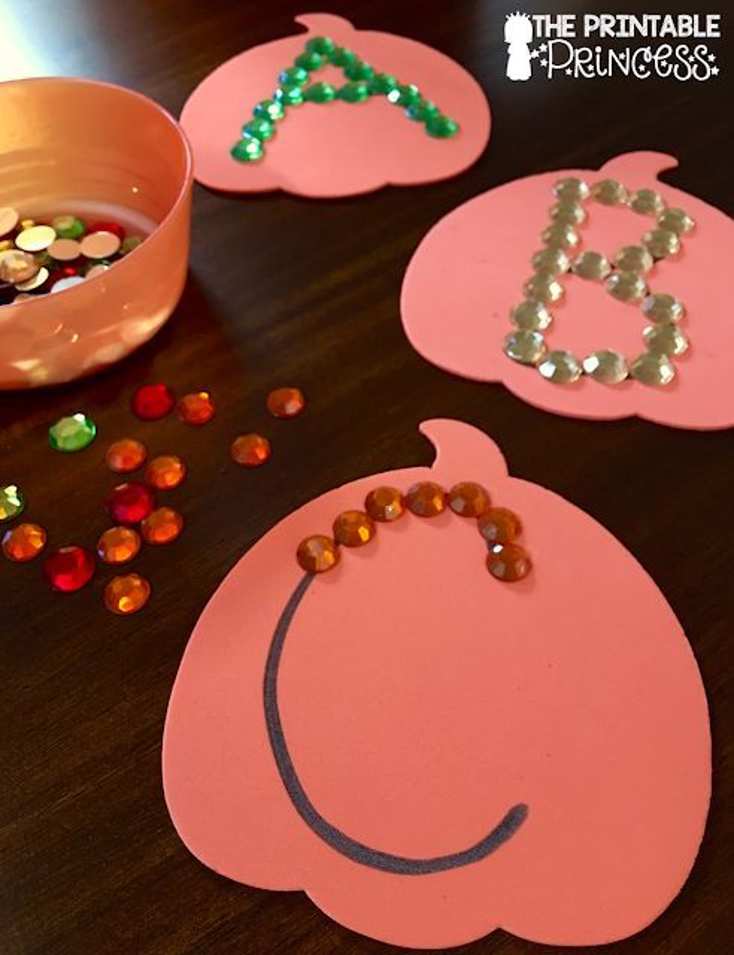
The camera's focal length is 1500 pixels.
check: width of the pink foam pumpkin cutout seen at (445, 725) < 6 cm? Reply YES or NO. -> NO.
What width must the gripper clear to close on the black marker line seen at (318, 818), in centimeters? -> 6.5 cm.
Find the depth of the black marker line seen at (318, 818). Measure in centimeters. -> 38.4 cm.
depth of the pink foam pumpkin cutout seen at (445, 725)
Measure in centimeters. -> 39.7 cm.
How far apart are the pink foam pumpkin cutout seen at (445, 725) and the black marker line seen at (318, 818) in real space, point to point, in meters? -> 0.042 m.
